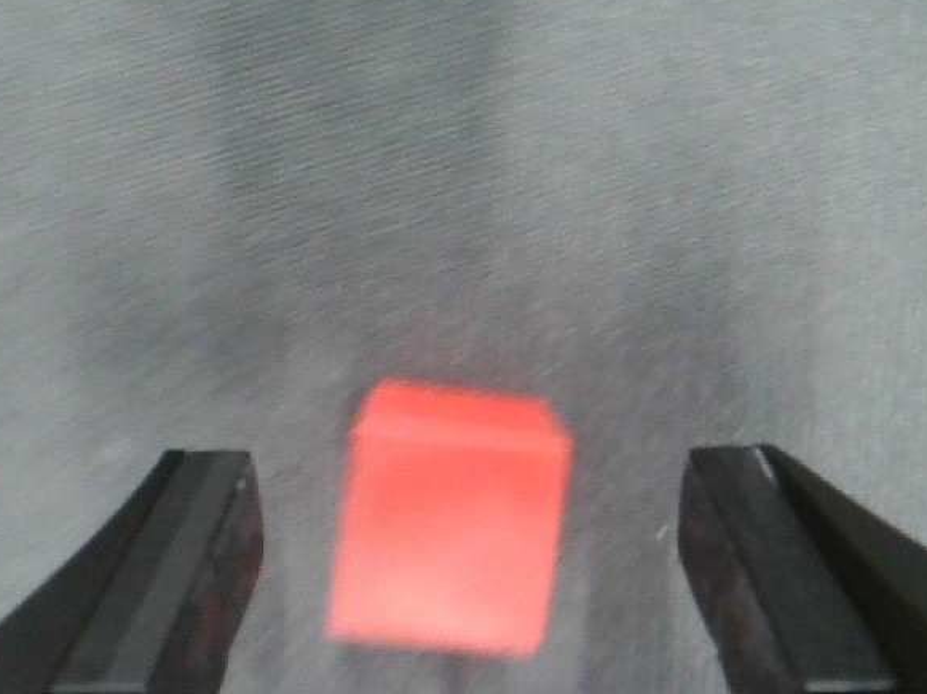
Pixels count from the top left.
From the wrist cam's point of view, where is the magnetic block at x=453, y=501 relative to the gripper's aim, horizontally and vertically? left: 0.1 cm, down: 1.0 cm
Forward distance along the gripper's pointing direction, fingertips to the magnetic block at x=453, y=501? 0.8 cm
